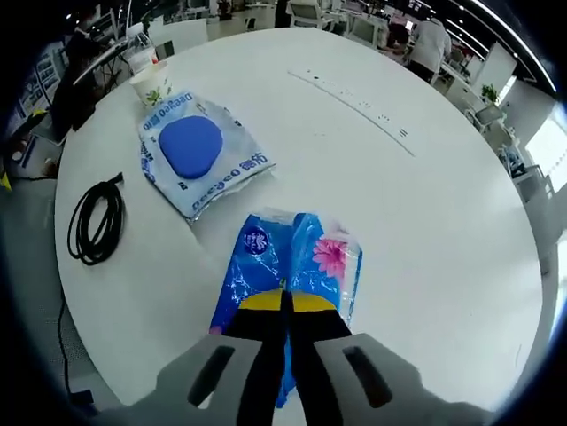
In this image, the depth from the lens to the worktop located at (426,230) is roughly 19 cm.
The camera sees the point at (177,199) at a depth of 17 cm.
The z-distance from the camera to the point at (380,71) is 40 cm.
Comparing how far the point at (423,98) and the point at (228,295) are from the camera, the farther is the point at (423,98).
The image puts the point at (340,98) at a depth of 28 cm.
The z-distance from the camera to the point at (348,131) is 24 cm.
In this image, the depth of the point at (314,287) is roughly 10 cm.
